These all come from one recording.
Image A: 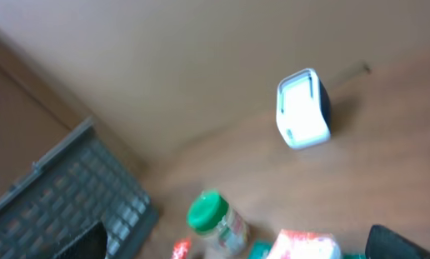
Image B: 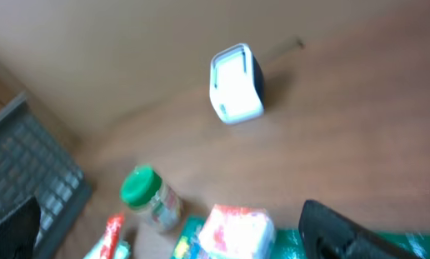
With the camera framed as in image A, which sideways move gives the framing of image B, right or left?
Right.
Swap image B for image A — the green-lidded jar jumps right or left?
Right.
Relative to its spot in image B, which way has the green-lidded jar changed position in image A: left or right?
Right.
